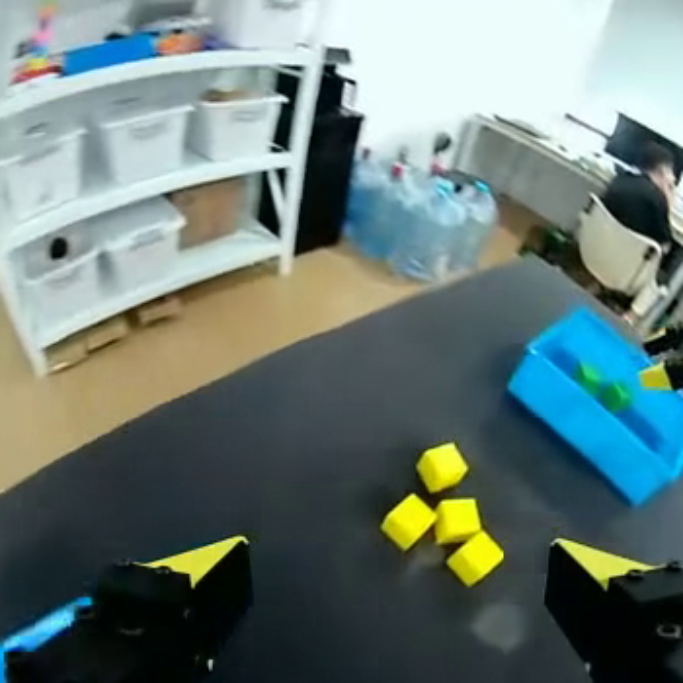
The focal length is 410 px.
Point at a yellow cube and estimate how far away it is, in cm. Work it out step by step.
Position in the image: (406, 523)
Endpoints: (392, 538), (427, 503)
Apparent size = √((427 - 392)² + (538 - 503)²) = 49 px
Real size ≈ 4.0 cm
Distance = focal length × real size / apparent size = 410 × 4.0 / 49 = 33.5 cm
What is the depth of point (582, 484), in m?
0.421
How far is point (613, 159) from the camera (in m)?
1.857
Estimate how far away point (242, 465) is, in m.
0.342
